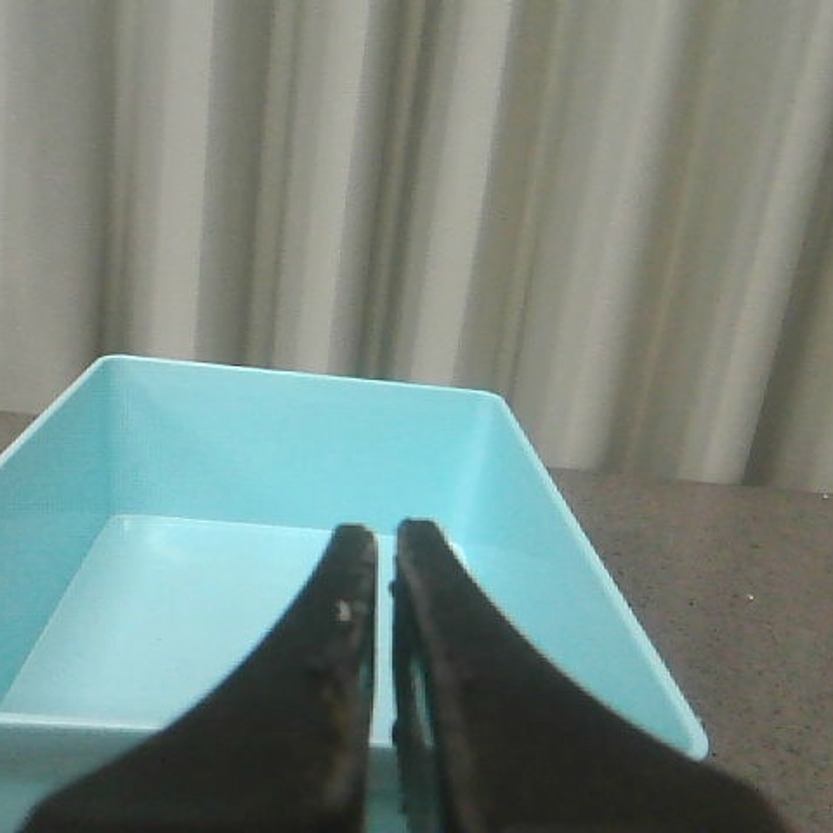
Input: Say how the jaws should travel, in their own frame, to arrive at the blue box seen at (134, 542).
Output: Left by 13.8cm, down by 18.7cm, forward by 33.3cm
